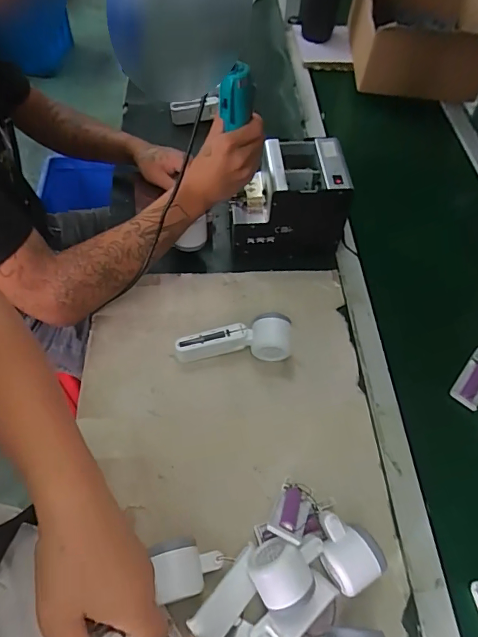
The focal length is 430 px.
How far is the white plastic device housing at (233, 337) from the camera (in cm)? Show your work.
Endpoints: (176, 342), (291, 341)
Real size ≈ 16.5 cm
Size in pixels = √((291 − 176)² + (342 − 341)²) = 115 px
Depth = focal length × real size ÷ size in pixels = 430 × 16.5 ÷ 115 = 61.7 cm
